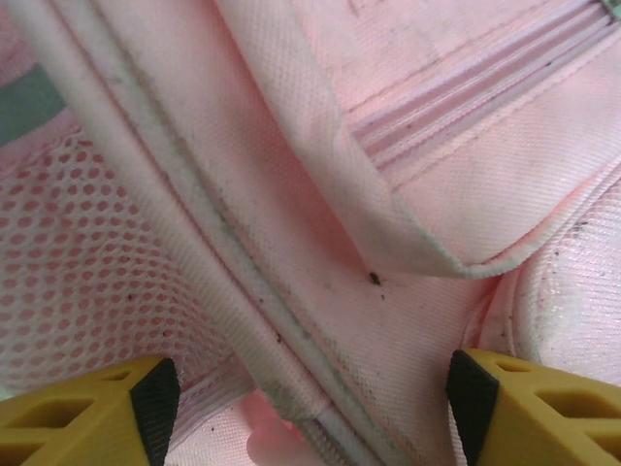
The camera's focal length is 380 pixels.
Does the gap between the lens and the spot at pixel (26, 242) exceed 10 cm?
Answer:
No
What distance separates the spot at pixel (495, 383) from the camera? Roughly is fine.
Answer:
Around 7 cm
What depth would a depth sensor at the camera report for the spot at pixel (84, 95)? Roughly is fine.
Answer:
Around 7 cm
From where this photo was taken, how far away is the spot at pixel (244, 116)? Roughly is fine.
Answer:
Around 8 cm
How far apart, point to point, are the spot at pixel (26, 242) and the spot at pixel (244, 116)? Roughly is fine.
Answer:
Around 5 cm
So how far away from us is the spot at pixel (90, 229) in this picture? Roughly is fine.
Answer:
Around 8 cm
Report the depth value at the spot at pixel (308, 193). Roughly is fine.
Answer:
Around 8 cm
